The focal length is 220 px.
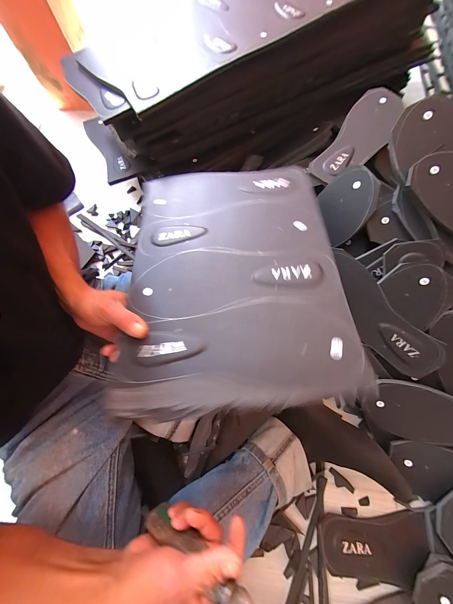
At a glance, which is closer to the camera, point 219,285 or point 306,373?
point 306,373

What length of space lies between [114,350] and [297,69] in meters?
0.653

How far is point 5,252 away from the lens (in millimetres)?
253

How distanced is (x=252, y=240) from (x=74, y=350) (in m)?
0.304

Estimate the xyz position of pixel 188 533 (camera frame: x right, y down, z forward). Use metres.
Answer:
(-0.039, 0.240, 0.232)

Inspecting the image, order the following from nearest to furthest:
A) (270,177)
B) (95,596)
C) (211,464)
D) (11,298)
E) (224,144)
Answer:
(95,596) < (11,298) < (270,177) < (211,464) < (224,144)

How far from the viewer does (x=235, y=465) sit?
0.373 metres

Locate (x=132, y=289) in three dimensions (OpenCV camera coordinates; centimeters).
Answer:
(-12.1, -1.6, 28.9)

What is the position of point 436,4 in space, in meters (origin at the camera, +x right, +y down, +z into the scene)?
(0.490, -0.695, 0.522)

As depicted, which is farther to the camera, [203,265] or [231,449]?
[231,449]

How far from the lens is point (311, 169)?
1.385 feet

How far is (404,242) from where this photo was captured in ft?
1.157

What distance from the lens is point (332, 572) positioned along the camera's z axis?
1.169 ft

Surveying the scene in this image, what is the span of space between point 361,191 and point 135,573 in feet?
1.799

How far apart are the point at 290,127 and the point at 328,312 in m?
0.579

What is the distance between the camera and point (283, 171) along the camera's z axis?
1.167 feet

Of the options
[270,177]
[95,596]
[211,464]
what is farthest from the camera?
[211,464]

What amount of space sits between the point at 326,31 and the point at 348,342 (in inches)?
23.39

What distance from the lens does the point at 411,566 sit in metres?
0.355

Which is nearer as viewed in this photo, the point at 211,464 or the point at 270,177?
the point at 270,177

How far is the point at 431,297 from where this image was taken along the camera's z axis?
34.2 centimetres

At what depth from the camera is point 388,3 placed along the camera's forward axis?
472 millimetres

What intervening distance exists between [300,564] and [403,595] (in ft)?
0.517
